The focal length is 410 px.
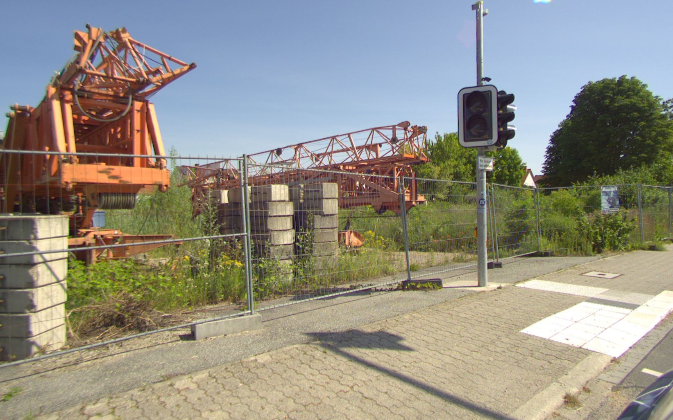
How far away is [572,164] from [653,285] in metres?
45.4

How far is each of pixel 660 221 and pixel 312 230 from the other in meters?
12.7

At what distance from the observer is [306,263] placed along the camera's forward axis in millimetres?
8333

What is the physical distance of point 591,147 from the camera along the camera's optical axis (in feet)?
147

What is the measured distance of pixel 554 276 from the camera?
7991 millimetres

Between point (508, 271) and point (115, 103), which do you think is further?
point (508, 271)

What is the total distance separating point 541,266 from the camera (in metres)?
9.42

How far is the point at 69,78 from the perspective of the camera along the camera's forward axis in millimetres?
5037

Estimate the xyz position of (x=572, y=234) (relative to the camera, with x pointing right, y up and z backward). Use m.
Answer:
(6.96, -0.71, -12.39)

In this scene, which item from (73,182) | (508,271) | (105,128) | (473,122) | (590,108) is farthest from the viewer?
(590,108)

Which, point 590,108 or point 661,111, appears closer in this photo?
point 661,111

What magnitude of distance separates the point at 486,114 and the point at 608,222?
8.68 m

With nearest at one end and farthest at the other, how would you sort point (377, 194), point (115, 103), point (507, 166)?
point (115, 103)
point (377, 194)
point (507, 166)

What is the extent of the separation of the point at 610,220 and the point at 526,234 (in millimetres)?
2408

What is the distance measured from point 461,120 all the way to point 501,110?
0.70 m

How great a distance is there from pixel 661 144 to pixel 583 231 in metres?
36.9

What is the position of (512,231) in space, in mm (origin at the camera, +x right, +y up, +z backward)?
(5955, -705, -14081)

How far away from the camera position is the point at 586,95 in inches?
1795

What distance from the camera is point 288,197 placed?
8.55m

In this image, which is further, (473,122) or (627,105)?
(627,105)

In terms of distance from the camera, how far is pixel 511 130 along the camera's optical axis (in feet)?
23.7

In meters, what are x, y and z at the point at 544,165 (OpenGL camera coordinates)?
(30.94, 6.34, -61.76)

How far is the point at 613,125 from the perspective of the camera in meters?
42.0
